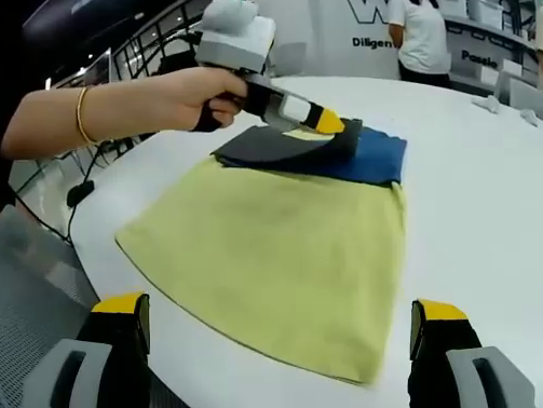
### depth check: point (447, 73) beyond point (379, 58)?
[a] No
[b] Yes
a

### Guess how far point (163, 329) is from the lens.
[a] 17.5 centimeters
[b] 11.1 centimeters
a

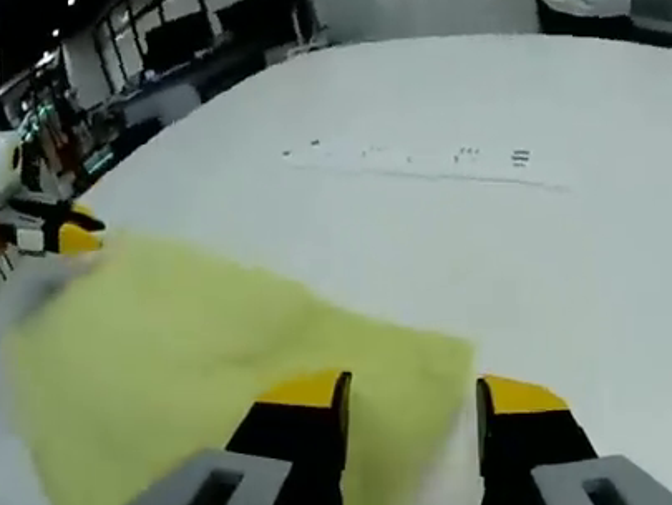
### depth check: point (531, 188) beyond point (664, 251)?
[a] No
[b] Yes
b

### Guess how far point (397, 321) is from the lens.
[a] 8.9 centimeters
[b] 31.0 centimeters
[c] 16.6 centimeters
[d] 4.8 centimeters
c

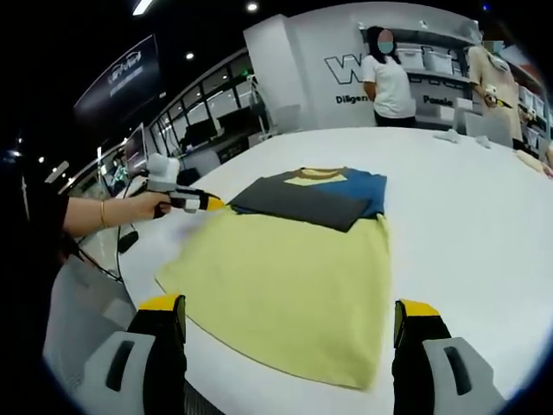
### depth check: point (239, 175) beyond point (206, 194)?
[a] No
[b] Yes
b

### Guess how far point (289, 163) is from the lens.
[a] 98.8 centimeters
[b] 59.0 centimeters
b

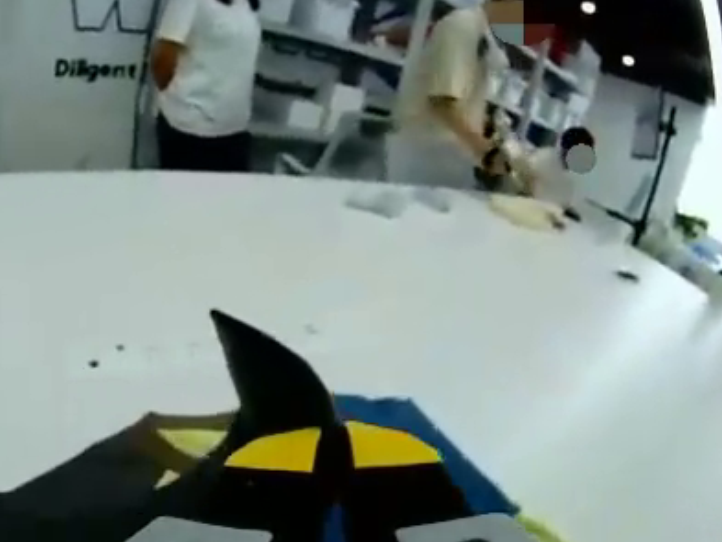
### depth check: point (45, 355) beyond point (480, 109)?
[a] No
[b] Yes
a

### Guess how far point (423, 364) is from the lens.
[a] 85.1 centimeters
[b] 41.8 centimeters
b

